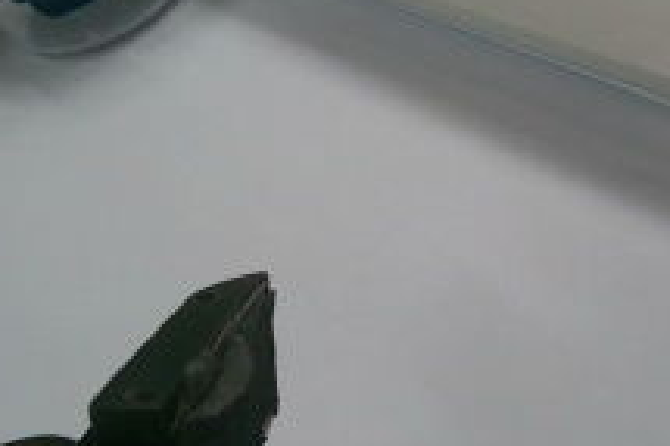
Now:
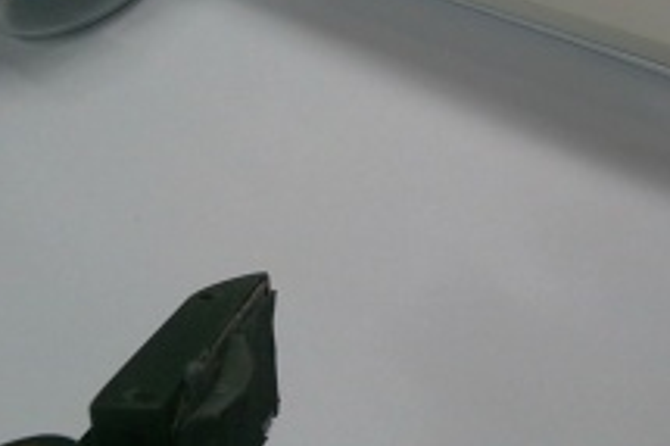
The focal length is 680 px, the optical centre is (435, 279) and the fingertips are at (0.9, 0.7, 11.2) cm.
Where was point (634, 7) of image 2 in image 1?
[636, 41]
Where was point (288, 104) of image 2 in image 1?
[300, 125]
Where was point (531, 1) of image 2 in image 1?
[537, 32]
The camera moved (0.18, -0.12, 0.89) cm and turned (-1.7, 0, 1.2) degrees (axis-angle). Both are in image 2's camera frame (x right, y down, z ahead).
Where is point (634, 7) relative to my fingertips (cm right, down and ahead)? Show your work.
Match in image 1: (636, 41)
Lens distortion: small
With the camera's turn undone = (636, 41) rotated by (1.7, 0, -1.2) degrees = (633, 14)
Disparity in y = 14 − 7 = 7 px, too small to triangulate
Depth ≈ 26.0 cm
Right of the camera = (x − centre x) × depth / focal length = (634 − 435) × 26.0 / 680 = 7.6 cm
Down from the camera = (y − centre y) × depth / focal length = (7 − 279) × 26.0 / 680 = -10.4 cm
From the fingertips = (right, down, depth) − fingertips = (7.6, -10.4, 26.0) − (0.9, 0.7, 11.2) = (6.7, -11.1, 14.8) cm
Would the fingertips close on that exact spot? no
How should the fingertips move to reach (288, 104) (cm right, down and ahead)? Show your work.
Match in image 1: (300, 125)
Lens distortion: small
With the camera's turn undone = (300, 125) rotated by (1.7, 0, -1.2) degrees = (296, 107)
Disparity in x = 296 − 288 = 8 px, too small to triangulate
Depth ≈ 30.1 cm
Right of the camera = (x − centre x) × depth / focal length = (288 − 435) × 30.1 / 680 = -6.5 cm
Down from the camera = (y − centre y) × depth / focal length = (104 − 279) × 30.1 / 680 = -7.7 cm
From the fingertips = (right, down, depth) − fingertips = (-6.5, -7.7, 30.1) − (0.9, 0.7, 11.2) = (-7.4, -8.4, 18.9) cm
Would the fingertips close on that exact spot? no
